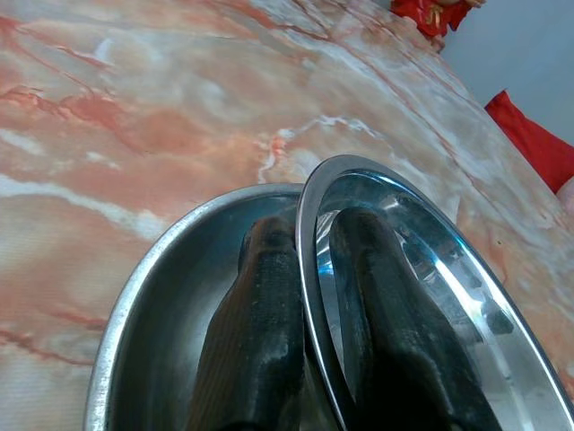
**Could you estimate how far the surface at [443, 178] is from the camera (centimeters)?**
34.2

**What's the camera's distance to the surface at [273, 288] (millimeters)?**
65

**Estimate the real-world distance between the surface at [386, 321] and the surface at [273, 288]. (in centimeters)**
2.0

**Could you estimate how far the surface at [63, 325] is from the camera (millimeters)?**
123

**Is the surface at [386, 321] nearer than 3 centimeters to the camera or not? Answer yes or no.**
no

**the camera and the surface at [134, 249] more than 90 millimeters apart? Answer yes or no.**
yes

